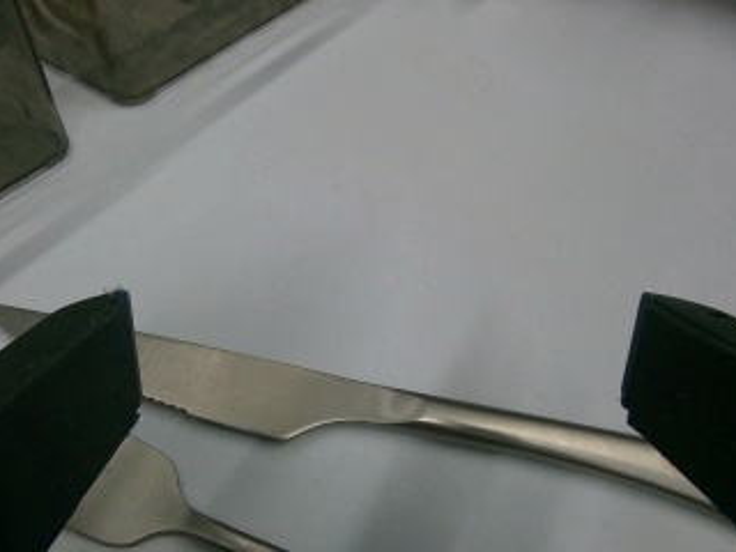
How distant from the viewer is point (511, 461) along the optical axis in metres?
0.136

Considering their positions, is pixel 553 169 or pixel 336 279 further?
pixel 553 169

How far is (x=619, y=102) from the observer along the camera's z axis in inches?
10.22

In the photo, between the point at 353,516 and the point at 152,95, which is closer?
the point at 353,516

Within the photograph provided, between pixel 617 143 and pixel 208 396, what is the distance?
21.1cm

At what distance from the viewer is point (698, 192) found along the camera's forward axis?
22.4 cm

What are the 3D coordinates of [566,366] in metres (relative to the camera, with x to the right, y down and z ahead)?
(0.062, 0.028, 0.160)

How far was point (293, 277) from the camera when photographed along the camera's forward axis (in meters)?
0.164

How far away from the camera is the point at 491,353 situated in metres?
0.159

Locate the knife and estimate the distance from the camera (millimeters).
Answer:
[309,399], 137 millimeters

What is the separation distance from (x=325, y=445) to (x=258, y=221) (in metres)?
0.083

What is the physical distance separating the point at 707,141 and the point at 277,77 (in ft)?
0.681

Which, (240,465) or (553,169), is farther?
(553,169)

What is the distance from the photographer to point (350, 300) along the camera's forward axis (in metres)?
0.162

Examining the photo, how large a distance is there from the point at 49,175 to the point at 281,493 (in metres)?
0.141

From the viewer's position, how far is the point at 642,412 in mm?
85

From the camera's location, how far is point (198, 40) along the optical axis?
0.214 meters

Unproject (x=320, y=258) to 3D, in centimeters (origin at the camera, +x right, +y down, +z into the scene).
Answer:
(-1.6, -0.6, 17.1)
